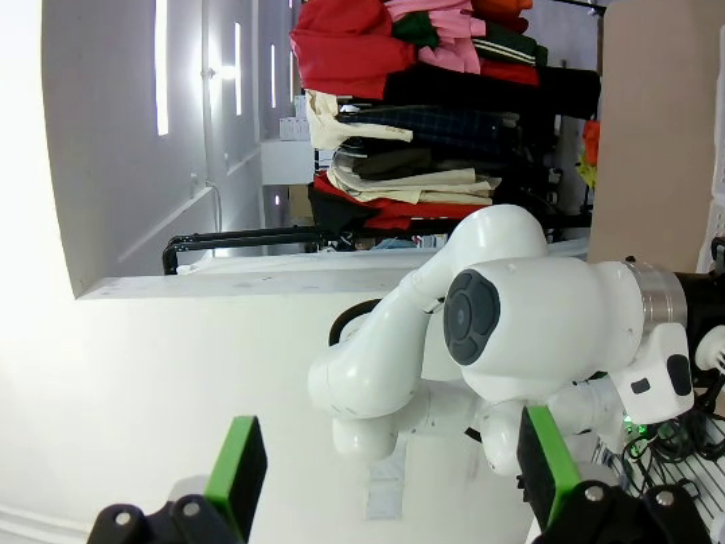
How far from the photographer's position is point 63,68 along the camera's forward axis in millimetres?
1663

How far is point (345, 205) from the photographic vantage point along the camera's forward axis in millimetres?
1940

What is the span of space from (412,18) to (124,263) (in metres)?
1.853

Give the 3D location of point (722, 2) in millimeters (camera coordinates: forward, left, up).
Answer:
(449, -475, 368)

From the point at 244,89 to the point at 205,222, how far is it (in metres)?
2.058

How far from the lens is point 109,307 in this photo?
186.6 cm

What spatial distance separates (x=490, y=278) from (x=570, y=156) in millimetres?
2577

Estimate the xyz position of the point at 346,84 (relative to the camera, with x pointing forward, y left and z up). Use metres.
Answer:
(1.688, 0.064, 0.682)

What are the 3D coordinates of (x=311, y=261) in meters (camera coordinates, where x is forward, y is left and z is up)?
(2.287, 0.241, 0.048)

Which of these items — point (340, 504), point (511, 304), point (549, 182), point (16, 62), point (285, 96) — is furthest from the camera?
point (285, 96)

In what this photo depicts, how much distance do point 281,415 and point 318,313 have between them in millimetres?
515

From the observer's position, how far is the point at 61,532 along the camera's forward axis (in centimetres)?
214.7

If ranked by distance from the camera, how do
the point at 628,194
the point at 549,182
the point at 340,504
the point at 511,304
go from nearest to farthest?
the point at 511,304, the point at 628,194, the point at 340,504, the point at 549,182

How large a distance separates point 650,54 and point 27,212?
2157 mm

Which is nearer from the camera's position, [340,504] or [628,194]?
[628,194]

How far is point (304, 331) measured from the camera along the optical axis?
1909 mm

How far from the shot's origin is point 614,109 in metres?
0.775

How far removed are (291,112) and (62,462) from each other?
5.510 metres

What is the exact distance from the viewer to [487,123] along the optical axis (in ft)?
5.765

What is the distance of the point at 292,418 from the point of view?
2.037m

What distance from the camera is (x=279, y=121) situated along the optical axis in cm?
639.4

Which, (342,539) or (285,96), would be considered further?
(285,96)

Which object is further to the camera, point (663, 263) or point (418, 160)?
point (418, 160)
